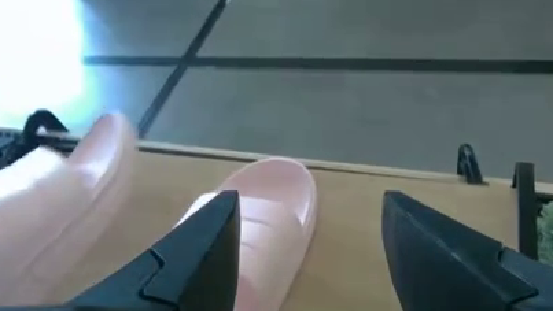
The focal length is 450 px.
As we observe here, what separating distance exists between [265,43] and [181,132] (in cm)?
65.3

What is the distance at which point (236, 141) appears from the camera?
1.905 meters

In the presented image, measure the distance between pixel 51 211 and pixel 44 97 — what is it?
261.6 centimetres

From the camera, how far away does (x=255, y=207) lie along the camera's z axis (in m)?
0.345

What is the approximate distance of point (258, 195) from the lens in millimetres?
392

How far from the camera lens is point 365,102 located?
1.839m

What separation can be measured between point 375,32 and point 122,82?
1.361 meters

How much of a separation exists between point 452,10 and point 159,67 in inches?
59.40

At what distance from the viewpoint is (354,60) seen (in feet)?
6.580

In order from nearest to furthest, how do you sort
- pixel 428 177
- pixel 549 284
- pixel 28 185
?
pixel 549 284, pixel 28 185, pixel 428 177

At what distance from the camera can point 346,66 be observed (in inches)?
78.90

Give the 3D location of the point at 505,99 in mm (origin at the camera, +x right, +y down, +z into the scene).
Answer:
(854, -210, 1644)

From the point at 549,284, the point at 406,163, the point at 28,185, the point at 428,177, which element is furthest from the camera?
the point at 406,163

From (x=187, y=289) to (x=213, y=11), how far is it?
2.719 meters

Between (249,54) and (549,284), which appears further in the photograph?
(249,54)

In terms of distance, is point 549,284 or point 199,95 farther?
point 199,95

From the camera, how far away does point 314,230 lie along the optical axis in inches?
14.62

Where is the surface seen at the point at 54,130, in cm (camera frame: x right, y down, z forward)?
(-40.1, -4.5, 80.5)

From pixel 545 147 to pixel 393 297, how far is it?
1423mm

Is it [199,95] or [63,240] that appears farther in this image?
[199,95]

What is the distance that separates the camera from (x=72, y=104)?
243.9 centimetres

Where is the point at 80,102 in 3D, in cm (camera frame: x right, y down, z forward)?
(-107.1, -29.3, 243.2)

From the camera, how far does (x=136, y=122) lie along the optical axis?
217.8cm
